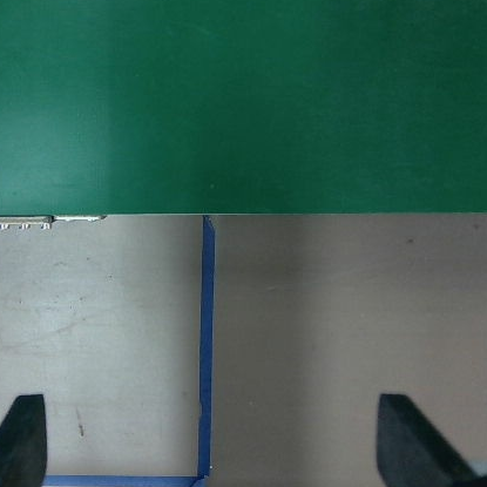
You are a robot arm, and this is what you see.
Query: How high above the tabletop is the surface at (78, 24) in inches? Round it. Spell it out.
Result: Three inches
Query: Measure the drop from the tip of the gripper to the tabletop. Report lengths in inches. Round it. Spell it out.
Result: Eleven inches
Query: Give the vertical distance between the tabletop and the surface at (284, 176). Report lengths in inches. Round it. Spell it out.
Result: Three inches
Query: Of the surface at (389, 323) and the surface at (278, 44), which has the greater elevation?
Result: The surface at (278, 44)
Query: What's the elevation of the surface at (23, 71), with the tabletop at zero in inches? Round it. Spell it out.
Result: Three inches
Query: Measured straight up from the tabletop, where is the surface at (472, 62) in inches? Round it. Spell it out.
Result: Three inches
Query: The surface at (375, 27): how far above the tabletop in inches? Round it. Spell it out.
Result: Three inches
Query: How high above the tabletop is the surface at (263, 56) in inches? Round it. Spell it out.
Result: Three inches
